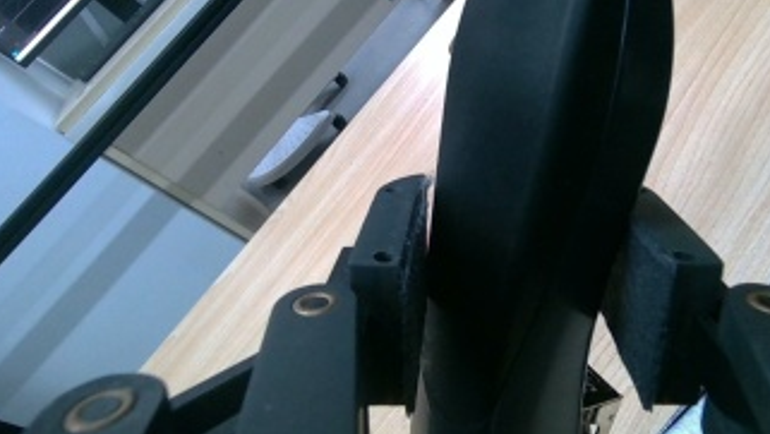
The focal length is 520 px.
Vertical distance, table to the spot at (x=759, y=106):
0.0 cm
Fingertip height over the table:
15.0 cm
